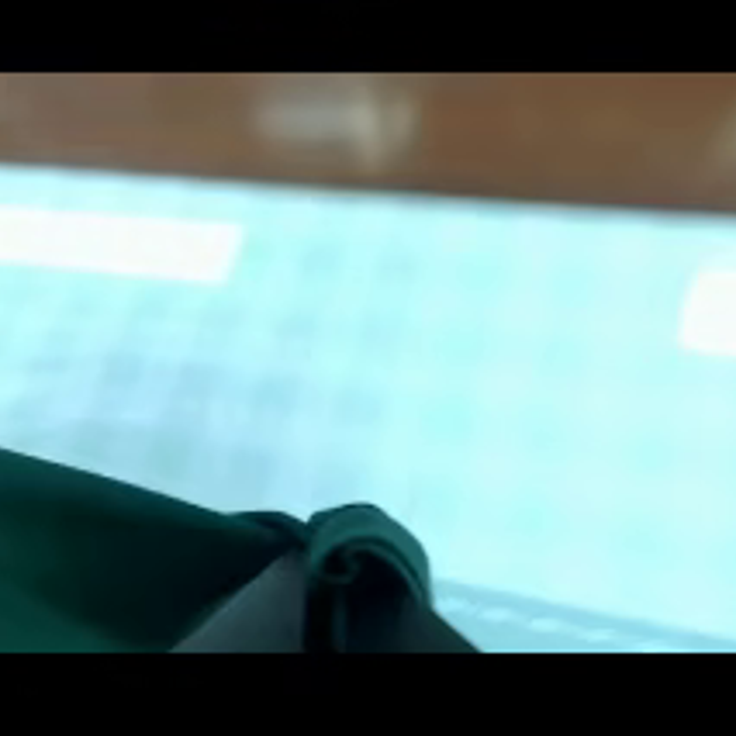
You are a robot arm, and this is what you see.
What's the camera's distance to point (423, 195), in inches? 31.0
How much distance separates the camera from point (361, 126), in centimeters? 72.9
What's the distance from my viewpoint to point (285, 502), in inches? 26.1
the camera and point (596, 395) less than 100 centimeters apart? Yes.
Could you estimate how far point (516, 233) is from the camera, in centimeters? 76.1
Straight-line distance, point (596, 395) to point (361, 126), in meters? 0.316
